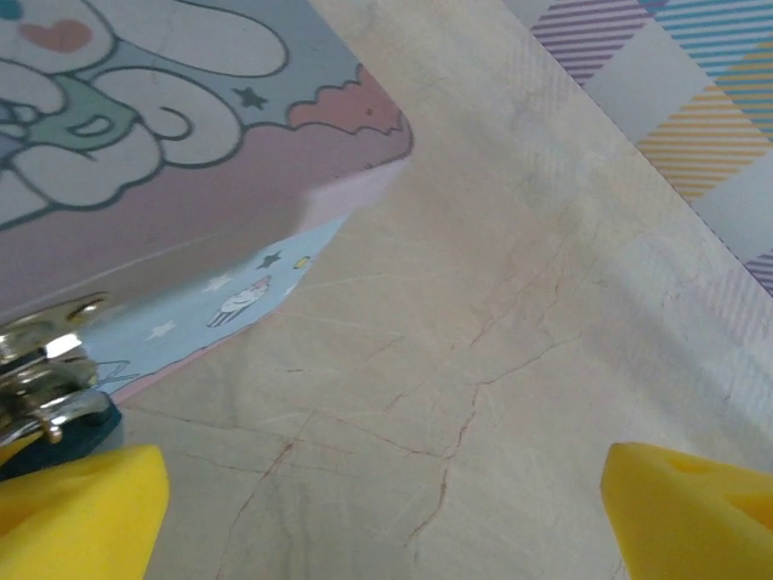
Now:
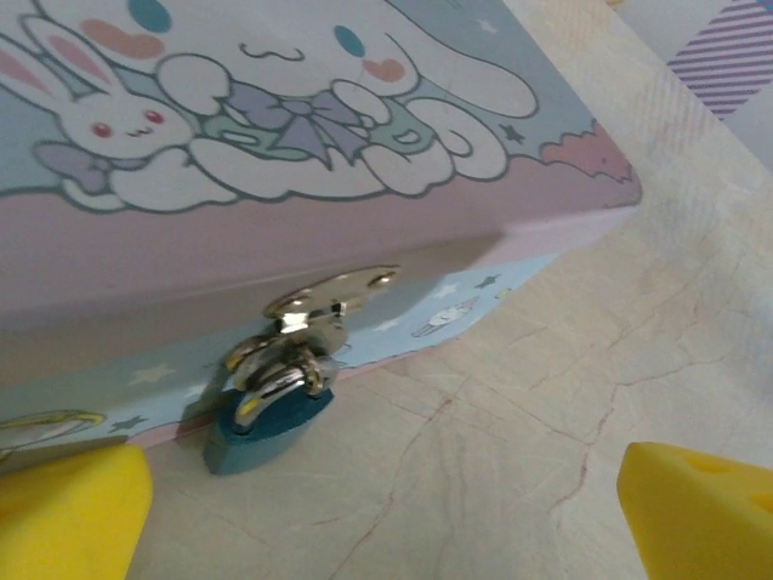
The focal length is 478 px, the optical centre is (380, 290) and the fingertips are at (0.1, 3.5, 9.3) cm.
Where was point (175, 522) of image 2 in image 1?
out of view
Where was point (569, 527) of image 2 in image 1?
[428, 556]
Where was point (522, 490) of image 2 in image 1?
[376, 529]
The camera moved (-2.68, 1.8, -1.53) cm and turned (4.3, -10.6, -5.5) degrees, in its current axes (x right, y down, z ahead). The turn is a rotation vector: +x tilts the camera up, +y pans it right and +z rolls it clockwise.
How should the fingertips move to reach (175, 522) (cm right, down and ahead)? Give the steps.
Same point in image 1: out of view, so can't triangulate
Depth ≈ 10.1 cm
Right of the camera = (x - centre x) · depth / focal length = (175 - 380) · 10.1 / 478 = -4.3 cm
Down from the camera = (y - centre y) · depth / focal length = (522 - 290) · 10.1 / 478 = 4.9 cm
Offset = (right, down, depth) - fingertips = (-4.3, 4.9, 10.1) - (0.1, 3.5, 9.3) = (-4.4, 1.4, 0.8) cm
If I closed now, would that point be between the fingertips? maybe
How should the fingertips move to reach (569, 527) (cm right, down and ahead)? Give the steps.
Same point in image 1: (428, 556)
Lens distortion: small
Corrected for the turn = (428, 556) rotated by (-4.3, 10.6, 5.5) degrees = (494, 623)
Disparity in y = 623 - 527 = 96 px
Pixels from centre = 623 - 290 = 333 px
Depth = (focal length · move down - pixels from centre · move ahead) / disparity = (478 · 1.8 - 333 · (-1.53)) / 96 = (860.4 - (-509.49)) / 96 = 1369.89 / 96 = 14.3 cm
Right of the camera = (x - centre x) · depth / focal length = (569 - 380) · 14.3 / 478 = 5.7 cm
Down from the camera = (y - centre y) · depth / focal length = (527 - 290) · 14.3 / 478 = 7.1 cm
Offset = (right, down, depth) - fingertips = (5.7, 7.1, 14.3) - (0.1, 3.5, 9.3) = (5.6, 3.6, 5.0) cm
If I closed now, would that point be between the fingertips? no
